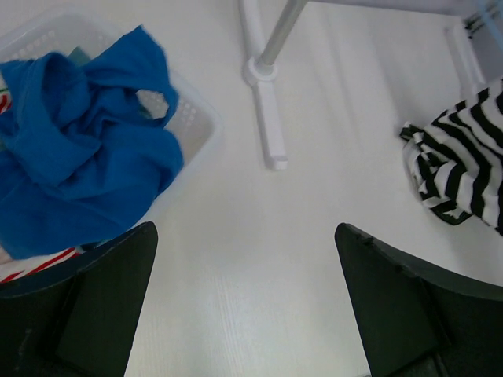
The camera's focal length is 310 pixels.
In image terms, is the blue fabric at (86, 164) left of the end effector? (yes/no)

yes

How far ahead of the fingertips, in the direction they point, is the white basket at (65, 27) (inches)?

12.7

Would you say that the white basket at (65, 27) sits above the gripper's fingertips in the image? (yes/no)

yes

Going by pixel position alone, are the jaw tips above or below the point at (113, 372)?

above

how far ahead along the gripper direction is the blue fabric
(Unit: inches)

5.2

